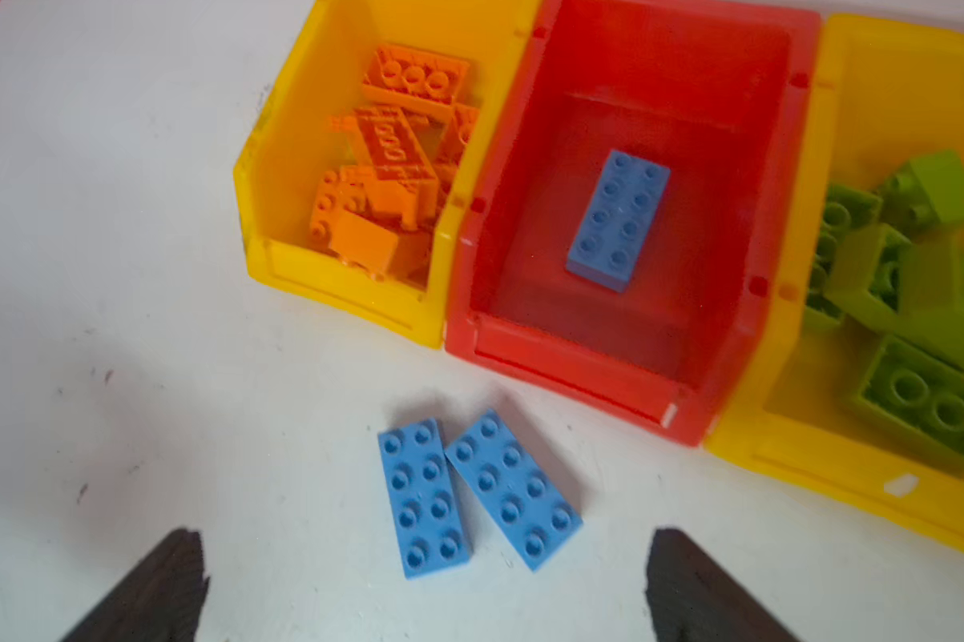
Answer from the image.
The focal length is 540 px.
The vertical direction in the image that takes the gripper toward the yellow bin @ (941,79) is up.
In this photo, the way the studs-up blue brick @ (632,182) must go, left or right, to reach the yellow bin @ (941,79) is right.
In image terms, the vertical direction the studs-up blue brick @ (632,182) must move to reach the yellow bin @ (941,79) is up.
